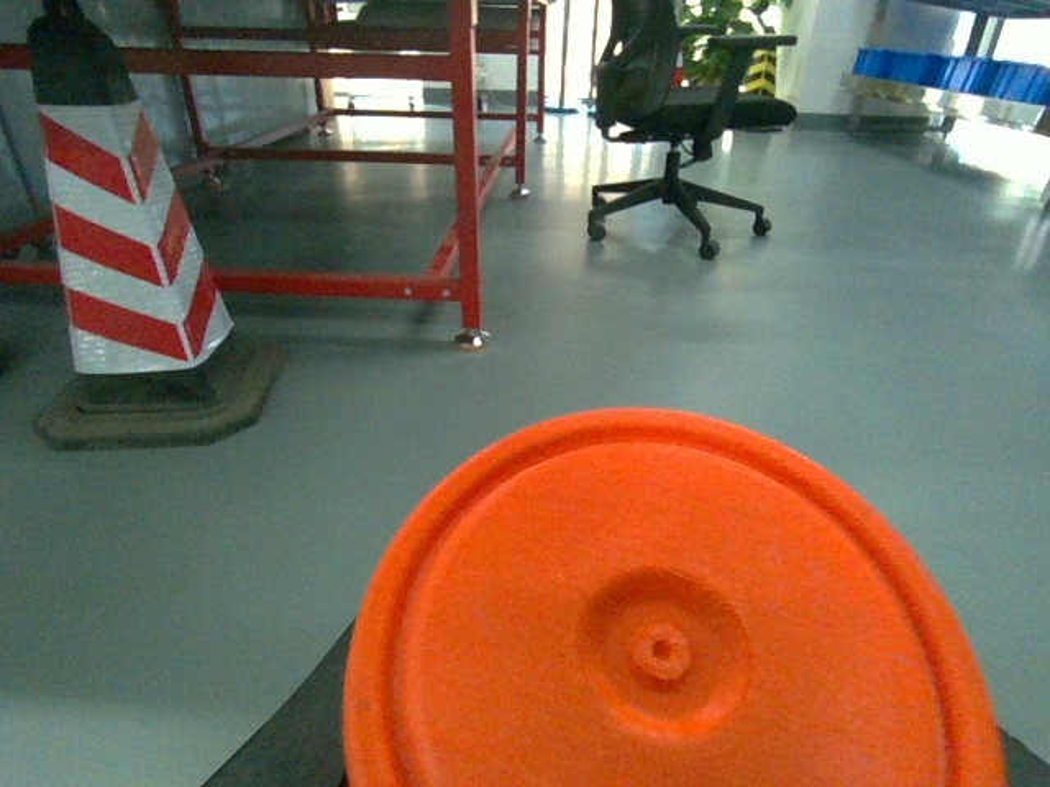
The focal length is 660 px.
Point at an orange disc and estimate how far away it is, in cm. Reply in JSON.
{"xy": [640, 597], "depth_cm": 6.8}
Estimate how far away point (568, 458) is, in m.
0.071
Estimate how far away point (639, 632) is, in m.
0.067
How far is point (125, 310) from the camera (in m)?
1.090
